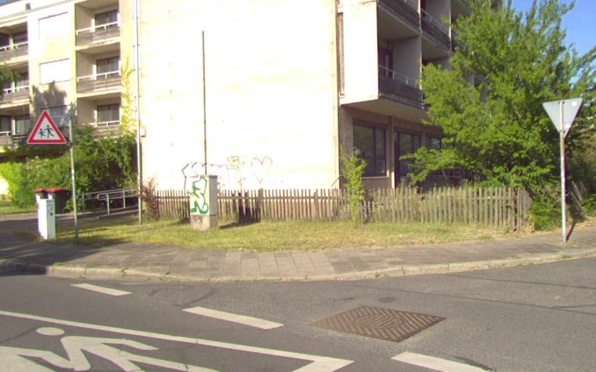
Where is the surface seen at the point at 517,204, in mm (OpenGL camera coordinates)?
(4985, -416, -12318)

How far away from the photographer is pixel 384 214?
15267 millimetres

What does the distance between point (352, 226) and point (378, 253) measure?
3076mm

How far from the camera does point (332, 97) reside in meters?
16.8

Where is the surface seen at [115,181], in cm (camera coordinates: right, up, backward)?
(-950, 25, -2878)

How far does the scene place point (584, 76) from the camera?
1149 centimetres

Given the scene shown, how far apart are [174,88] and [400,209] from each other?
10641 millimetres

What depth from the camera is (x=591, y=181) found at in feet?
53.9

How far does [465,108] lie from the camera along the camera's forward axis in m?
12.3

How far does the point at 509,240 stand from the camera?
36.9 feet

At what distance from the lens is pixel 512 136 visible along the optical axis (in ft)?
38.1

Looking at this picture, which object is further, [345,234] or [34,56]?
[34,56]

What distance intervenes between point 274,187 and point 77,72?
21063mm

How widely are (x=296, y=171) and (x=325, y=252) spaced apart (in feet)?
24.4

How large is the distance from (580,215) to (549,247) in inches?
204

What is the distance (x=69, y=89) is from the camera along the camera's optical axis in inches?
1317

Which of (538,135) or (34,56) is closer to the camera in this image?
(538,135)

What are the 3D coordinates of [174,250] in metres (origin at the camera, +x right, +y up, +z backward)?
(-2.49, -1.26, -11.15)

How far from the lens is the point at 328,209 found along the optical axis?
14216 mm

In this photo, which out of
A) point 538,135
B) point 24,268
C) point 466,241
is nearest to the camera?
point 24,268

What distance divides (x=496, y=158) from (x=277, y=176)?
24.2 ft

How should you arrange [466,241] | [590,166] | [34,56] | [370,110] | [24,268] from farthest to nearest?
[34,56]
[370,110]
[590,166]
[466,241]
[24,268]

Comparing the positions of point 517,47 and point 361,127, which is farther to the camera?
point 361,127
